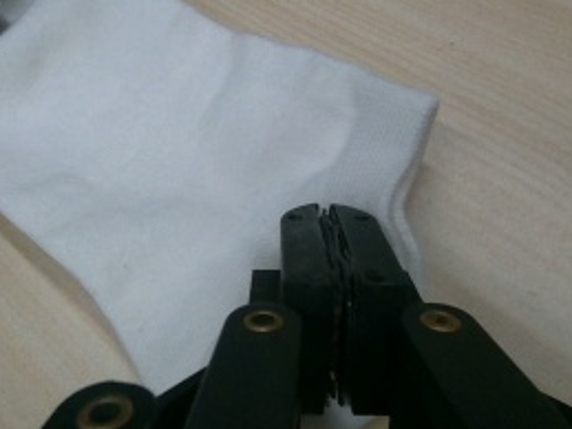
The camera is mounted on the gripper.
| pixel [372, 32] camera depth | 5.5 inches. |
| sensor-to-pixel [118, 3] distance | 5.7 inches. |
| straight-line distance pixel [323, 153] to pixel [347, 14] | 2.4 inches. |
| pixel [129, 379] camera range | 3.9 inches. |
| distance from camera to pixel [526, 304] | 4.2 inches. |
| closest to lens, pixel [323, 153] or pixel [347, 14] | Pixel [323, 153]. |
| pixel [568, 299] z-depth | 4.2 inches. |
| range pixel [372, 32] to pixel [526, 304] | 3.3 inches. |
